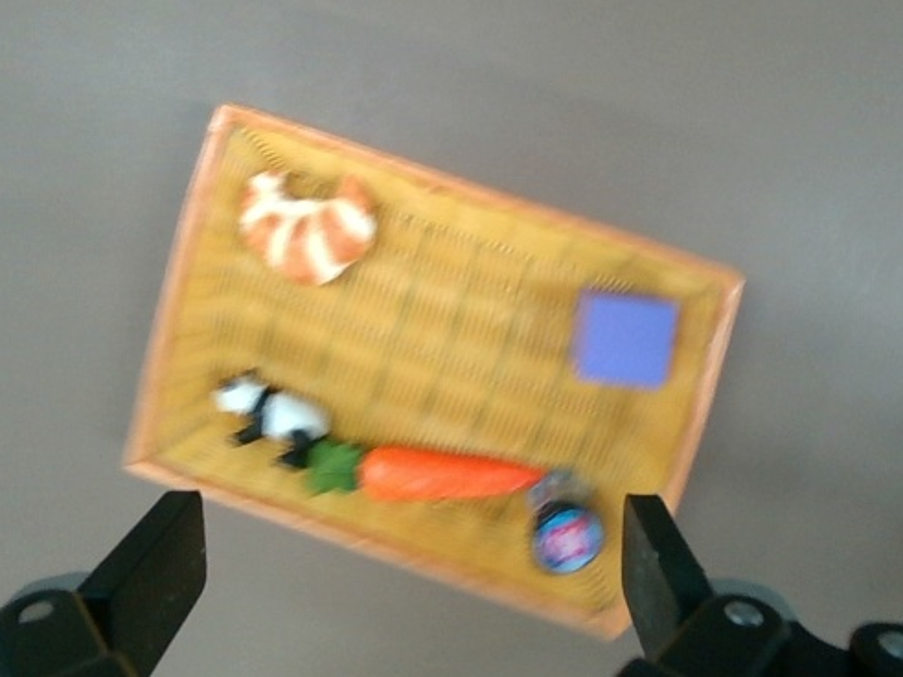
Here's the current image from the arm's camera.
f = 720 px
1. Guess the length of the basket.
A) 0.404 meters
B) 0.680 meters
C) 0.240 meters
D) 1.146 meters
A) 0.404 meters
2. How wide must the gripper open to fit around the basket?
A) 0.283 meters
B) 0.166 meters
A) 0.283 meters
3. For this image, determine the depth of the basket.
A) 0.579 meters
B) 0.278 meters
A) 0.579 meters
